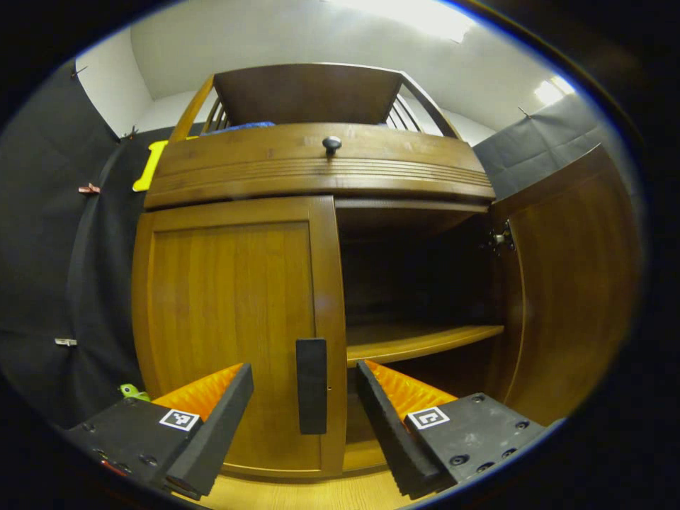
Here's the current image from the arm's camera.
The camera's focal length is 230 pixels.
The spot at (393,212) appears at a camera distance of 320 mm.
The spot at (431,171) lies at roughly 306 mm from the camera.
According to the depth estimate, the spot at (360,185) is 281 mm from the camera.
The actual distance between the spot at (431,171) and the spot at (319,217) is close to 196 mm.
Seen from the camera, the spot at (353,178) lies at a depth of 283 mm.
